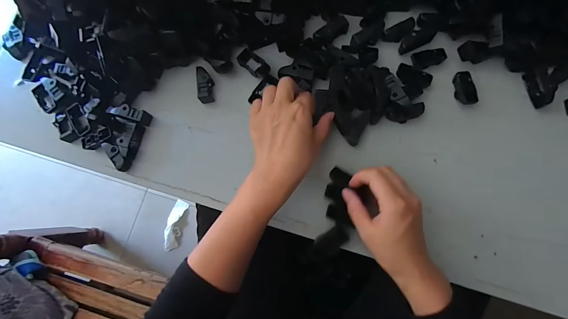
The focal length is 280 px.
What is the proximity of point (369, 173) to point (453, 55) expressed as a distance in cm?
22.6

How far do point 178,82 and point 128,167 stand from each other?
140 mm

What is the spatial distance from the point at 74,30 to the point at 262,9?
24.7 centimetres

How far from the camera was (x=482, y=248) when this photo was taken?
332 millimetres

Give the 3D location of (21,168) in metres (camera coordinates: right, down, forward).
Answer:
(-1.034, 0.037, 1.088)

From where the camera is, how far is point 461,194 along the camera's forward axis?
0.345 meters

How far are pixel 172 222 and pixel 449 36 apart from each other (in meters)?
0.894

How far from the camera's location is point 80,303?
1.982ft

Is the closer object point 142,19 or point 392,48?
point 142,19

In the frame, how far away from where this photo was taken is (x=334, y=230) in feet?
1.108

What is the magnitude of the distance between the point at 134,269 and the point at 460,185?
0.663 meters

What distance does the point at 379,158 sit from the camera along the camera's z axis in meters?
0.362

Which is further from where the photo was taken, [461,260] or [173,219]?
[173,219]

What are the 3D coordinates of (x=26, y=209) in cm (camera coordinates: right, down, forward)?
(-97.6, 18.8, 104.6)

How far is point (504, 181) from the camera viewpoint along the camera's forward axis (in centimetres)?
34.4

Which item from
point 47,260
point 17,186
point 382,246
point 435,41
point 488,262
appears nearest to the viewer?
point 382,246

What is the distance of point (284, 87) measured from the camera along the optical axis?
0.317m

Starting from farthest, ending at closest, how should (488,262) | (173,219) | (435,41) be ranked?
(173,219) → (435,41) → (488,262)

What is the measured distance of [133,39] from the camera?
358 mm

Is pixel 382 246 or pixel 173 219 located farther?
pixel 173 219

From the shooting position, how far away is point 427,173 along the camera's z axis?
1.160 feet

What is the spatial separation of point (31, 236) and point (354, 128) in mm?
781

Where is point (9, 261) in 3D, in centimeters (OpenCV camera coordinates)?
(-64.6, 24.0, 64.9)
